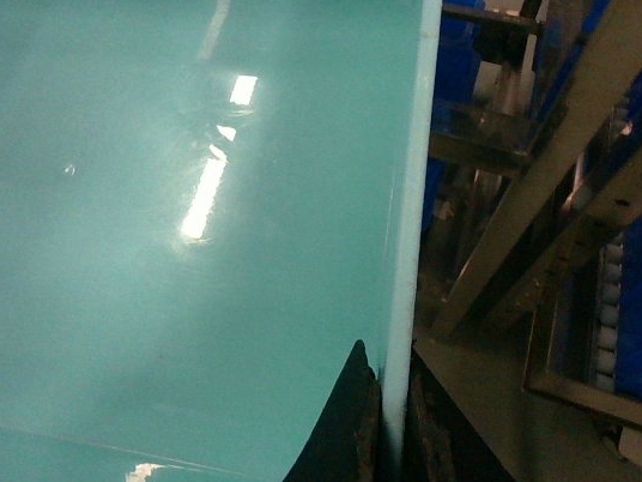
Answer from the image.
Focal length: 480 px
Operator: Order the spot at <544, 118> and the spot at <103, 143> by distance to the camera: which is closest?
Robot: spot at <103, 143>
Operator: Quick one: depth of the spot at <267, 133>, in m? Number only.
Robot: 0.206
Operator: What's nearer the camera in this picture, the spot at <108, 54> or the spot at <170, 270>?
Robot: spot at <170, 270>
Operator: How much farther into the scene does the spot at <380, 50> lie than the spot at <403, 278>, in m? Number only.
Robot: 0.116
